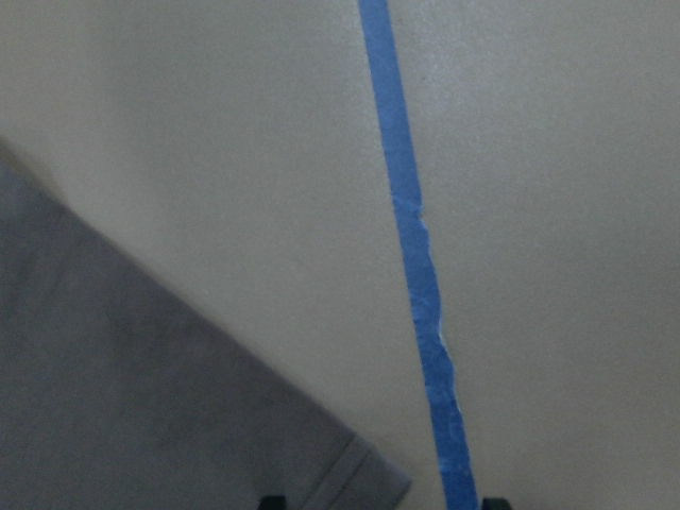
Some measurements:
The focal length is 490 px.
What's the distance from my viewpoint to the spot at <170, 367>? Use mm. Approx. 175 millimeters
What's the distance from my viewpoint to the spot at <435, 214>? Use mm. Approx. 167 millimeters
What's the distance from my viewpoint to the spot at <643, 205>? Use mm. Approx. 157 millimeters
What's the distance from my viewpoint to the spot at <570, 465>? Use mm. Approx. 153 millimeters
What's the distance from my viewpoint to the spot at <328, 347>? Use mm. Approx. 168 millimeters
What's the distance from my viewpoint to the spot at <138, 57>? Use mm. Approx. 190 millimeters
